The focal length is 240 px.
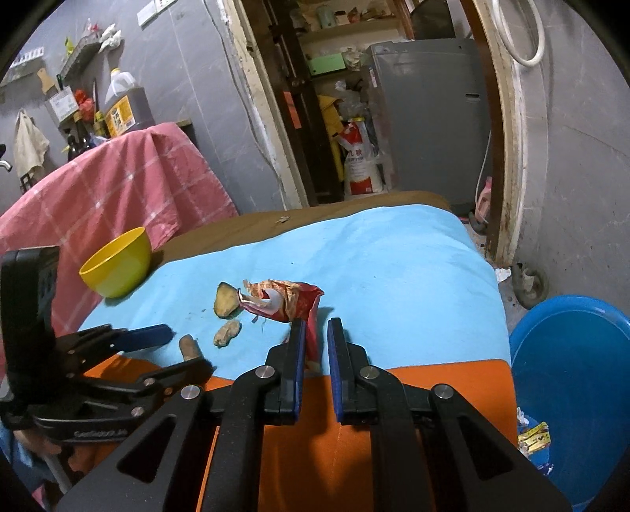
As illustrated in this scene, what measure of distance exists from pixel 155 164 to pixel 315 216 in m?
0.446

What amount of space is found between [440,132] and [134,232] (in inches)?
42.04

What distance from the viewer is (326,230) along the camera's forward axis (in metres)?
0.216

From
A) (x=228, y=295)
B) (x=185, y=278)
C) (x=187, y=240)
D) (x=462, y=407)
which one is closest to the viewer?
(x=462, y=407)

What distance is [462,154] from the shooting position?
818 millimetres

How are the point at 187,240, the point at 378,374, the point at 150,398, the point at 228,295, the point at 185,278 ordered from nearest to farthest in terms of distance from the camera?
1. the point at 378,374
2. the point at 150,398
3. the point at 228,295
4. the point at 185,278
5. the point at 187,240

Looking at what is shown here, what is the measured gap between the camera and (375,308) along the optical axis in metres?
0.129

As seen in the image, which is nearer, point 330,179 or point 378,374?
point 378,374

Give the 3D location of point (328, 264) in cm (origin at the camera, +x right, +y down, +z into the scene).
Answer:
(1.2, 0.1, 18.5)

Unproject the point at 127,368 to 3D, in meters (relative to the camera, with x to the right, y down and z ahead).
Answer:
(-0.171, 0.098, 0.159)

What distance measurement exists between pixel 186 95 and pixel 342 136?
1.060 metres

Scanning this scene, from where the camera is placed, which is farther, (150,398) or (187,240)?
(187,240)

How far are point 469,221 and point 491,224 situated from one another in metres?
0.275

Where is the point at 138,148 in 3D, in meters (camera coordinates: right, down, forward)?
(-0.391, -0.256, 0.393)

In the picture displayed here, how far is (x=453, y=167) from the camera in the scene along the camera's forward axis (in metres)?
0.868

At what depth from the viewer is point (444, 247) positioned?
0.462 ft

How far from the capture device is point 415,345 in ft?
0.332

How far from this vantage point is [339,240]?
20.1 centimetres

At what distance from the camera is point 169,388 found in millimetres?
113

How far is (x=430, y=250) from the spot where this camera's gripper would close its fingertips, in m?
0.088

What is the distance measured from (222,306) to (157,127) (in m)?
0.540

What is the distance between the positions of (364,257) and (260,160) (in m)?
0.589

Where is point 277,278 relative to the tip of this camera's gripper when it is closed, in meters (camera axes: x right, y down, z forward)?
(-0.031, -0.023, 0.075)

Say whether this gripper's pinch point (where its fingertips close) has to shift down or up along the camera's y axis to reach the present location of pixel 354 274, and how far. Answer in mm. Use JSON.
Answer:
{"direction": "up", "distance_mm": 28}

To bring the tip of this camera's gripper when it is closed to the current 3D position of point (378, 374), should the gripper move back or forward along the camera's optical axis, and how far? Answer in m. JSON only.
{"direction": "back", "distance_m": 0.055}

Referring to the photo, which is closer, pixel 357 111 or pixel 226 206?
pixel 226 206

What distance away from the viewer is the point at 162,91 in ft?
1.676
